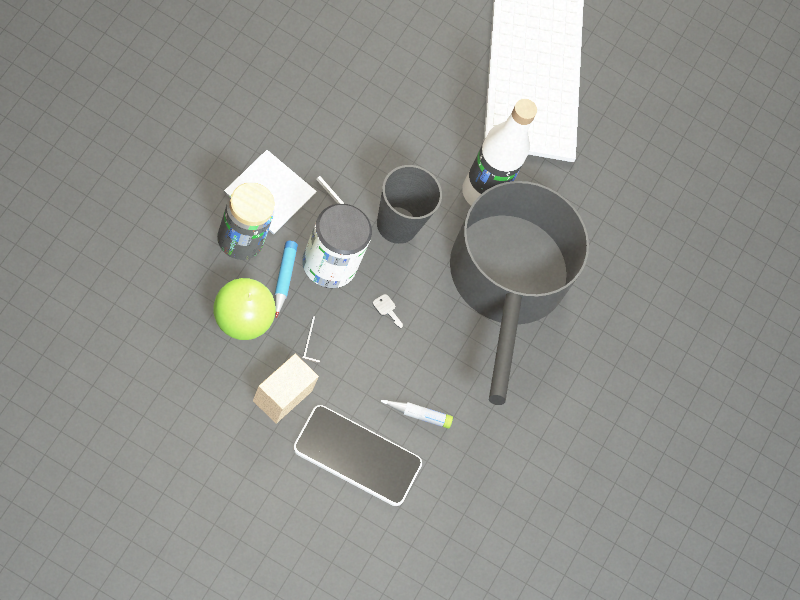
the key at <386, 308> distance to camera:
10.3 ft.
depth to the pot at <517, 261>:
10.6 ft.
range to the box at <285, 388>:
9.9 ft.
